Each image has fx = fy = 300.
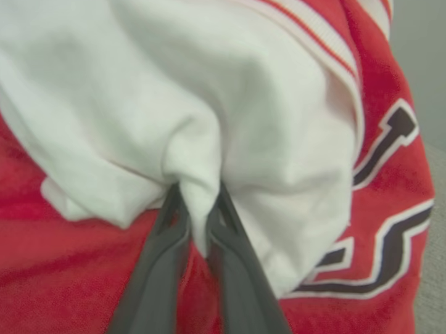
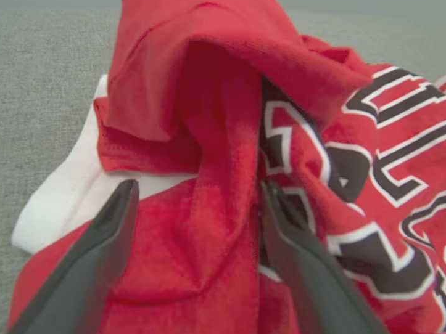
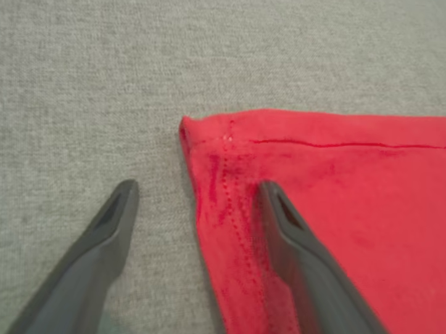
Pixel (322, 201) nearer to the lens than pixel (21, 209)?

No.

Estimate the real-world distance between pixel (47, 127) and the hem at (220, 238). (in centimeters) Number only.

6.3

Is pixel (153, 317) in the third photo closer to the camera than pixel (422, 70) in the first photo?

Yes.

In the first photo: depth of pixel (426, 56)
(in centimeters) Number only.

46.4

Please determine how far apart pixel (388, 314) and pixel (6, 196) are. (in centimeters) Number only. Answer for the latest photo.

11.8

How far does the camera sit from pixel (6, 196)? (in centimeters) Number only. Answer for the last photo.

7.5

